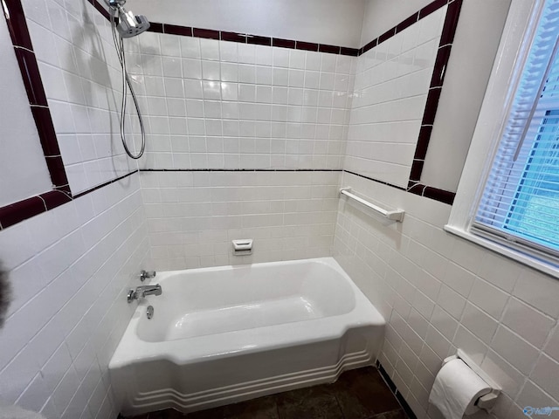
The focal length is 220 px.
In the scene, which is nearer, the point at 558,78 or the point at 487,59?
the point at 558,78

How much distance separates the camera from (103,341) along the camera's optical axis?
36.8 inches

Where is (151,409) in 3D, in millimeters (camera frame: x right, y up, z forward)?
(-641, -1005, 1097)

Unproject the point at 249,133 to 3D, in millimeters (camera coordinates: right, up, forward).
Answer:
(-198, 502, 1437)

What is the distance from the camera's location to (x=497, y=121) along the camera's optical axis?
0.72 m

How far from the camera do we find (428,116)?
935 millimetres

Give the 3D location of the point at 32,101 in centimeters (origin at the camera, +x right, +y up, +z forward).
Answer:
(-69, 30, 61)

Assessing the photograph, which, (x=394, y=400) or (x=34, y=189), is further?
(x=394, y=400)

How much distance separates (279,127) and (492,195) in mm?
1138

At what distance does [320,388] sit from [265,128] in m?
1.59

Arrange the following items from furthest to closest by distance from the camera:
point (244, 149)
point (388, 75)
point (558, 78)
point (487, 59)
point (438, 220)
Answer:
1. point (244, 149)
2. point (388, 75)
3. point (438, 220)
4. point (487, 59)
5. point (558, 78)

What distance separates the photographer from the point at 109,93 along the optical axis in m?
1.05

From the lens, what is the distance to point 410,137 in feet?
3.42

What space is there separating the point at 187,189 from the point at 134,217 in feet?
1.14

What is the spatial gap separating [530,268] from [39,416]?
1.15m

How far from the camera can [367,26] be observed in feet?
4.43

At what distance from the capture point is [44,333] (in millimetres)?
625

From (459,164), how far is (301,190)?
96cm

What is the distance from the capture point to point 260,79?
4.44 feet

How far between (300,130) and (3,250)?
1.42 m

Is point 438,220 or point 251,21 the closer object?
point 438,220

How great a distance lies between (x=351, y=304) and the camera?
4.75 ft

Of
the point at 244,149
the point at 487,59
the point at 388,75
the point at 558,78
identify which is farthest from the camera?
the point at 244,149
